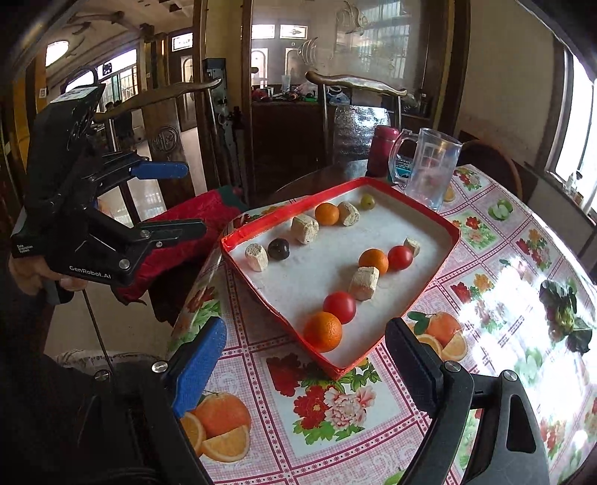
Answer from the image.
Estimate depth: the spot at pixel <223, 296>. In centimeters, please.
24.2 cm
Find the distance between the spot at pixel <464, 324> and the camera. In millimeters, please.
220 mm
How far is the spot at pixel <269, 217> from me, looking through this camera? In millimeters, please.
303 mm
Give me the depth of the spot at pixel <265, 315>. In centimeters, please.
22.9 cm
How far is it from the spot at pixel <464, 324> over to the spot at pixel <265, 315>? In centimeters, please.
23.5 cm
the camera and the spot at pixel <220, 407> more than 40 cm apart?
No
